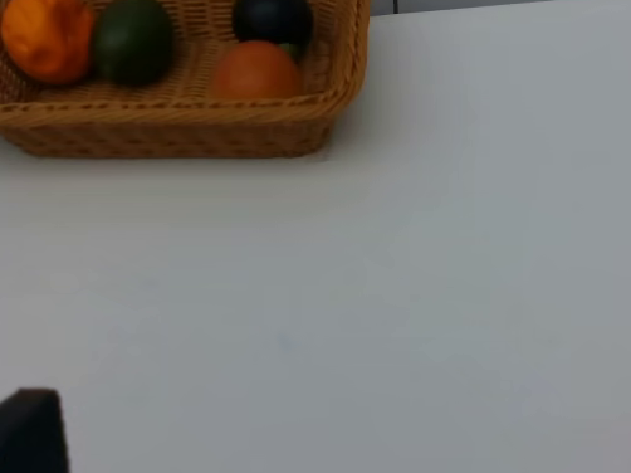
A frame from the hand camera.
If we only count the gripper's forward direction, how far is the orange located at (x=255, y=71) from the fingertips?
44.0 cm.

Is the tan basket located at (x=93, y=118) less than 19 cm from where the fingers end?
No.

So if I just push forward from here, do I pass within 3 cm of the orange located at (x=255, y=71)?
No.

